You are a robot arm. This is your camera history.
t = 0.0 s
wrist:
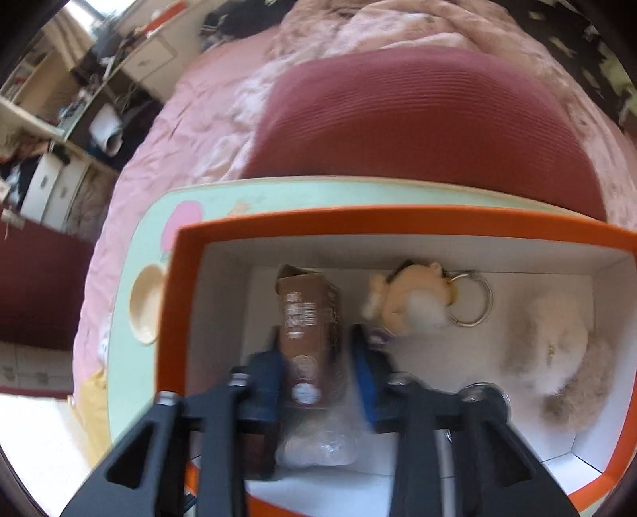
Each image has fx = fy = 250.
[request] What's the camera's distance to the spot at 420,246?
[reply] 96 mm, roughly.
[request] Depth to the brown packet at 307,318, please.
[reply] Close to 97 mm.
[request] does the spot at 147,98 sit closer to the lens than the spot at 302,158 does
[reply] No
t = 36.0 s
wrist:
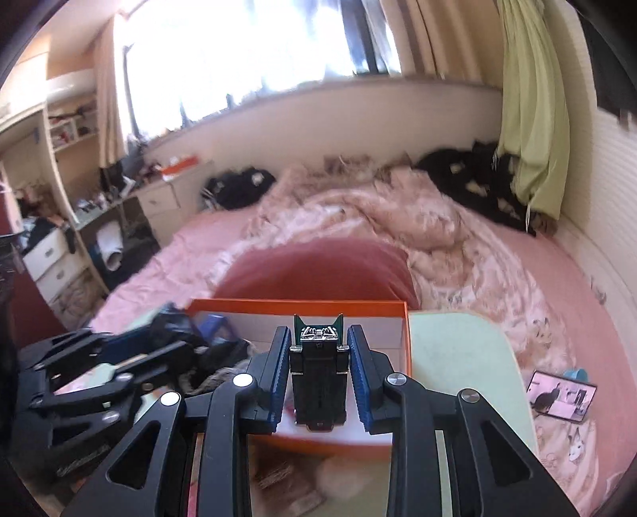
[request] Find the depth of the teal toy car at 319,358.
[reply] Roughly 108 mm from the viewpoint.
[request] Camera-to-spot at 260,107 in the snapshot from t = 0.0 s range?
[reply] Its depth is about 364 mm.
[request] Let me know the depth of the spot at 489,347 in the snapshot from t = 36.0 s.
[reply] The spot at 489,347 in the snapshot from t = 36.0 s sits about 209 mm away.
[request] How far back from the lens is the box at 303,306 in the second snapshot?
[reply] The box at 303,306 in the second snapshot sits about 234 mm away.
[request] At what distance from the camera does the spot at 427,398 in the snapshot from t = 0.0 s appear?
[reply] Somewhere near 65 mm.
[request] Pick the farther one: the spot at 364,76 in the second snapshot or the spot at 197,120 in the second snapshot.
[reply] The spot at 197,120 in the second snapshot is the more distant one.
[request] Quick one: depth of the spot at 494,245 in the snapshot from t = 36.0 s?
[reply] 568 mm or so.
